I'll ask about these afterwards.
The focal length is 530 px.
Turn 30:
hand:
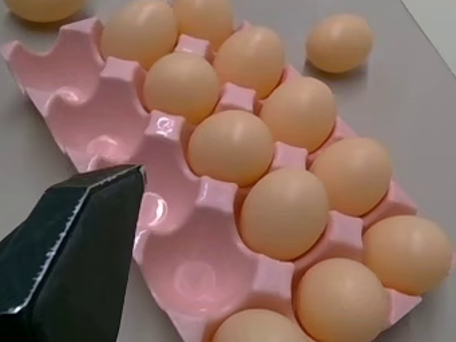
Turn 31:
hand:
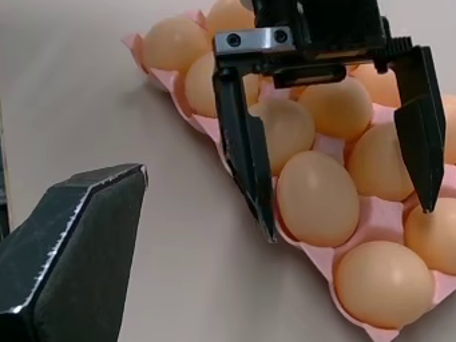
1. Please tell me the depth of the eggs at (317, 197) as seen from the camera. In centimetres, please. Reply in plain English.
The depth is 24.8 cm.
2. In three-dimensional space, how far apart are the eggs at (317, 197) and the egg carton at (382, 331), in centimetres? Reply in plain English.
6.7 cm
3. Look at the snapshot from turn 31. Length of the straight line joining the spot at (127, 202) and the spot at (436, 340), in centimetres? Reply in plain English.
They're about 21.5 cm apart.
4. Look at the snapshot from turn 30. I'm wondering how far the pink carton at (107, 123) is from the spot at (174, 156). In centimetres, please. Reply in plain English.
Straight line: 4.6 cm.
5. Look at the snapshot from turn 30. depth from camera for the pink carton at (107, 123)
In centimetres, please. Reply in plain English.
I'd estimate 27.4 cm.
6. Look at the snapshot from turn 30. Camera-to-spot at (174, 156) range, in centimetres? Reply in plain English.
Depth: 25.3 cm.
